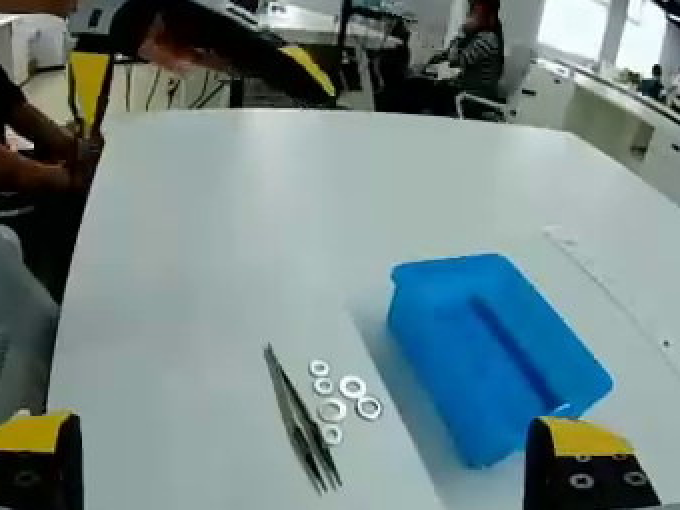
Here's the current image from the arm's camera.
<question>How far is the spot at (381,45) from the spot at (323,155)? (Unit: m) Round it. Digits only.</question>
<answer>1.84</answer>
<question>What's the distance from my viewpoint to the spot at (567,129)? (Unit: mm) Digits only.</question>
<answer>2733</answer>
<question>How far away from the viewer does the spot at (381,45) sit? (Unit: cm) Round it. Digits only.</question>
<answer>213</answer>
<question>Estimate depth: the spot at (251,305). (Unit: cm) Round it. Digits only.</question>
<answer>34</answer>
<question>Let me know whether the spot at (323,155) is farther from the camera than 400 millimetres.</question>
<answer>Yep</answer>
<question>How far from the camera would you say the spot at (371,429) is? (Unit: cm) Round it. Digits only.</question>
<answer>27</answer>
